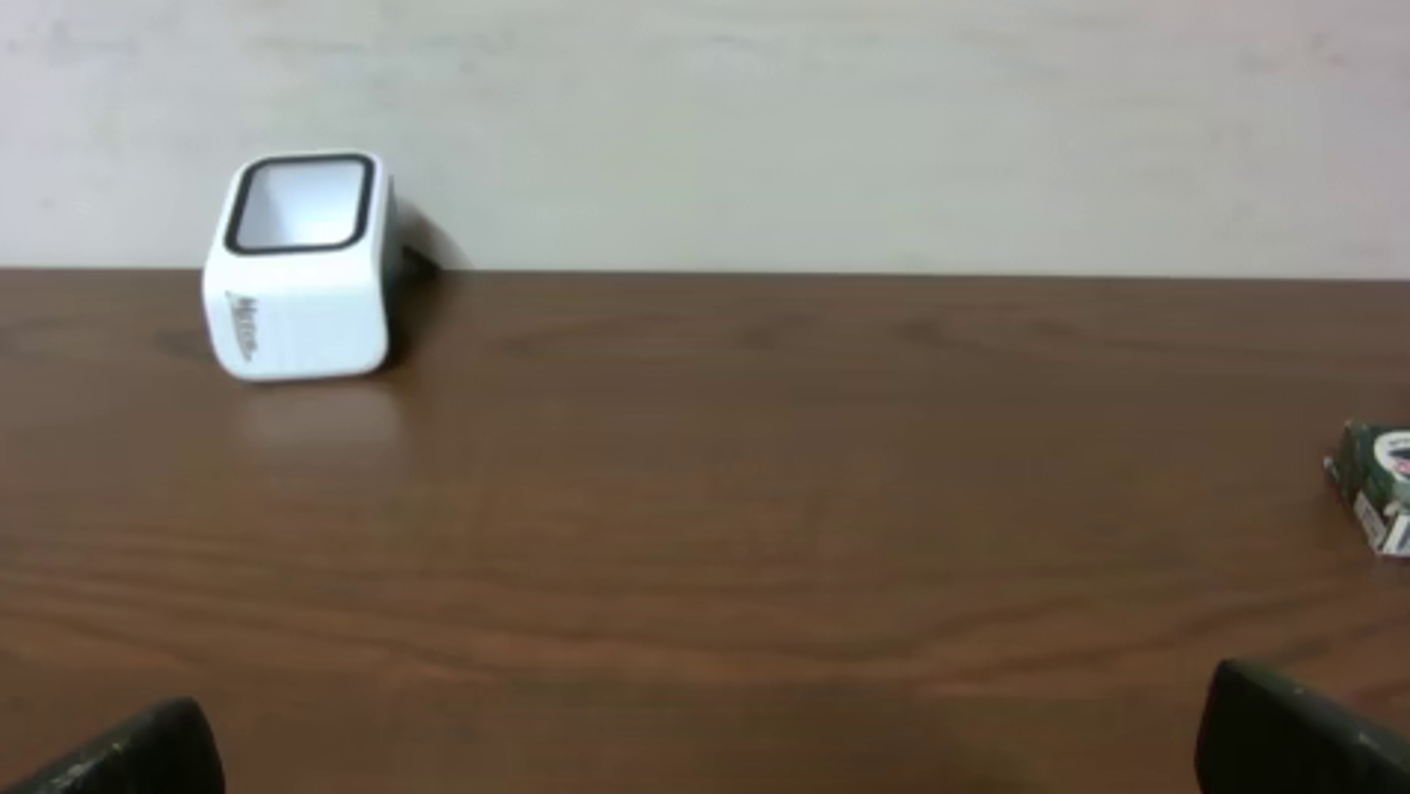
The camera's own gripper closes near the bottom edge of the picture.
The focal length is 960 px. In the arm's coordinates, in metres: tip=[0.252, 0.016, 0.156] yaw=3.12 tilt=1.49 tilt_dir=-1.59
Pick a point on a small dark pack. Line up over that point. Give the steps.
Small dark pack: at (1387, 493)
Spot straight below the gripper: below the picture
Gap right in the picture ≈ 0.273 m
Gap up in the picture ≈ 0.254 m
Picture right, in the arm's axes = (cos(yaw), sin(yaw)) = (cos(3.12), sin(3.12)) = (-1.000, 0.022)
Picture up, in the arm's axes = (-sin(yaw), cos(yaw)) = (-0.022, -1.000)
Move = gap right × picture right + gap up × picture up = 0.273 × (-1.000, 0.022) + 0.254 × (-0.022, -1.000) = (-0.279, -0.248) m
Target = tip + move = (0.252, 0.016) + (-0.279, -0.248) = (-0.027, -0.232) m
Length of the move = √((-0.279)² + (-0.248)²) = 0.373 m
Lined up before the move (within 0.02 m)? 0.373 ≥ 0.02, so no
